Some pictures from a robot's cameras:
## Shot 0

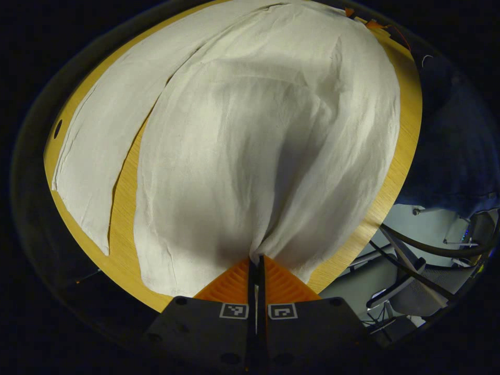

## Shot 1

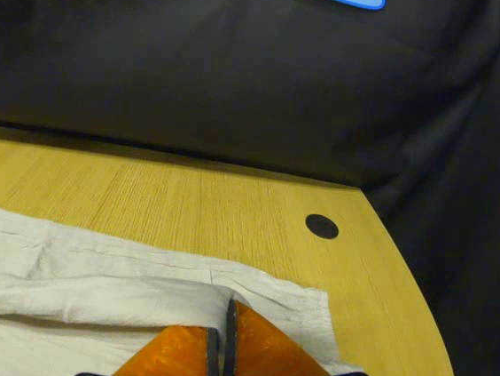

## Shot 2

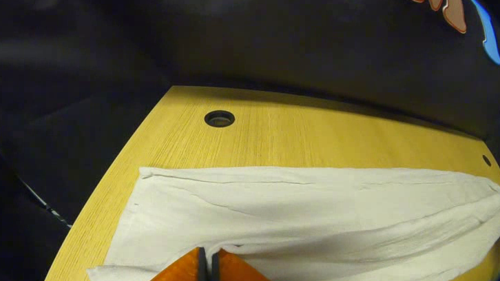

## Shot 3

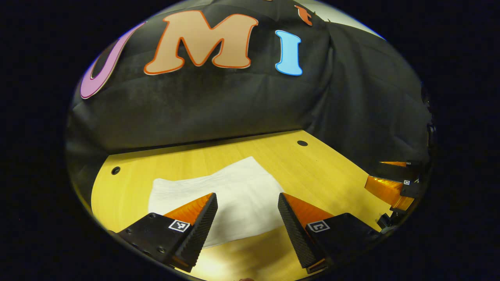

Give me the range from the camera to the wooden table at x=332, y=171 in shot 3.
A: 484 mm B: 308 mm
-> B
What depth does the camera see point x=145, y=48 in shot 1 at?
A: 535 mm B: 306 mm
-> B
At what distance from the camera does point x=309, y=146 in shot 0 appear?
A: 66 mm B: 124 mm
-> B
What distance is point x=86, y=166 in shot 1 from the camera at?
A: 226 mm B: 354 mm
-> B
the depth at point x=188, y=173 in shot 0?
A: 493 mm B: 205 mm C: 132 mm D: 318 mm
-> C
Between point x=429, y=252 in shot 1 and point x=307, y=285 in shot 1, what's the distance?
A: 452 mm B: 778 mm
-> A
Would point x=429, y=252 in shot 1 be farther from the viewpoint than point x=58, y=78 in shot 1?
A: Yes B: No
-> A
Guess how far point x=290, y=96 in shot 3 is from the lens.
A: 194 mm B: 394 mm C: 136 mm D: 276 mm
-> B
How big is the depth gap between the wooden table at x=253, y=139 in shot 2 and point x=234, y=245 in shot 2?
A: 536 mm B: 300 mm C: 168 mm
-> C
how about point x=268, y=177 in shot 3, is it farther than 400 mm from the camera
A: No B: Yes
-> A
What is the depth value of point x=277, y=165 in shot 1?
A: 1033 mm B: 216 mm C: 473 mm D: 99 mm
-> C
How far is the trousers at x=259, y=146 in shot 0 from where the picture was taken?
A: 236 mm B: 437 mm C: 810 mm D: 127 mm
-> D
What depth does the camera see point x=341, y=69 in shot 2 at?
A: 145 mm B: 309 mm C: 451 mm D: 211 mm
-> C
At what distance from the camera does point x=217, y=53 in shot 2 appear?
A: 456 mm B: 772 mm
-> A
